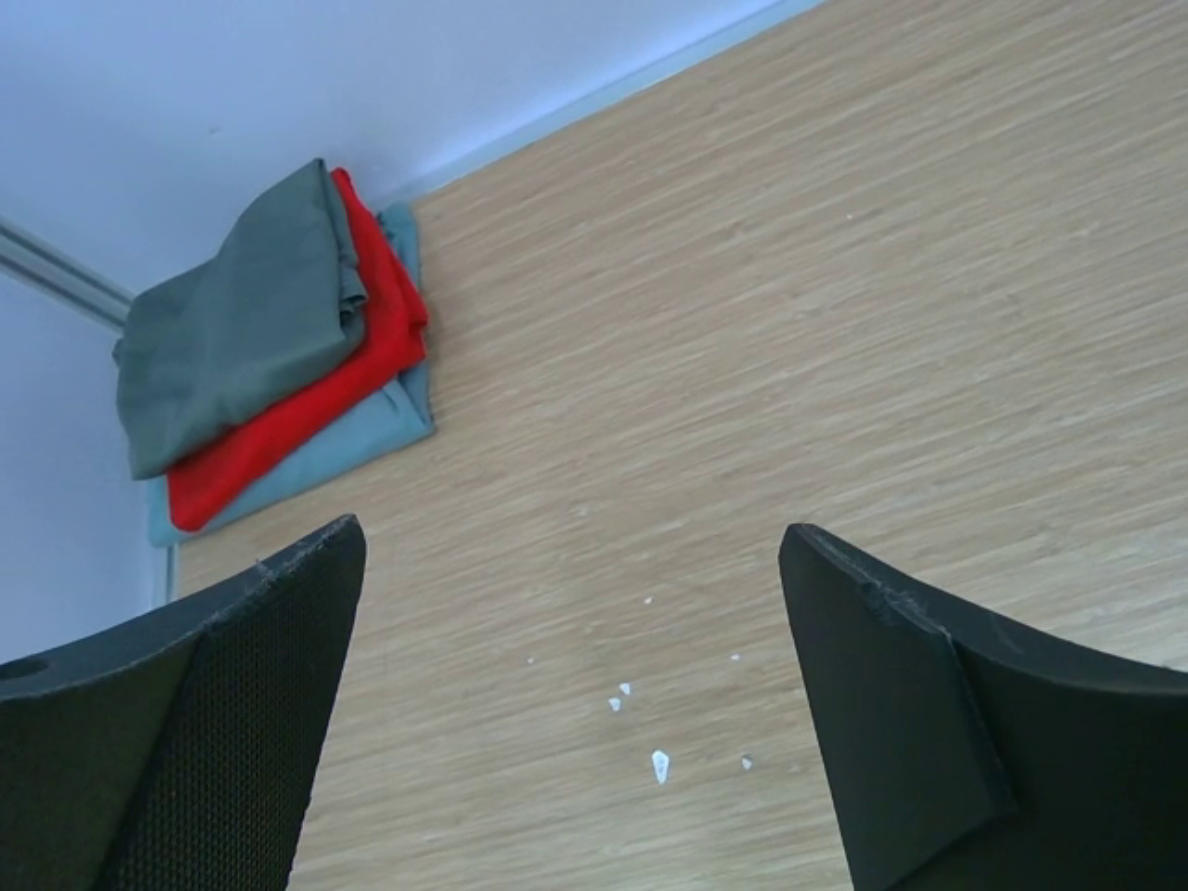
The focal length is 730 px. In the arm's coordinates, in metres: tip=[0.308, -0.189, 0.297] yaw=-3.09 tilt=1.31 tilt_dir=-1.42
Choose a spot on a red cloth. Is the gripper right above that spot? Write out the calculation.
Red cloth: at (208, 477)
Spot straight below the gripper: (764, 681)
Gap right in the image ~ -0.363 m
Gap up in the image ~ 0.145 m
Image right, in the arm's axes = (cos(yaw), sin(yaw)) = (cos(-3.09), sin(-3.09)) = (-0.999, -0.052)
Image up, in the arm's axes = (-sin(yaw), cos(yaw)) = (0.052, -0.999)
Move = gap right * image right + gap up * image up = -0.363 * (-0.999, -0.052) + 0.145 * (0.052, -0.999) = (0.370, -0.126) m
Goal = tip + move = (0.308, -0.189) + (0.370, -0.126) = (0.678, -0.315) m
Distance to move = sqrt(0.370**2 + (-0.126)**2) = 0.391 m
Lined up (within 0.02 m)? 0.391 >= 0.02, so no
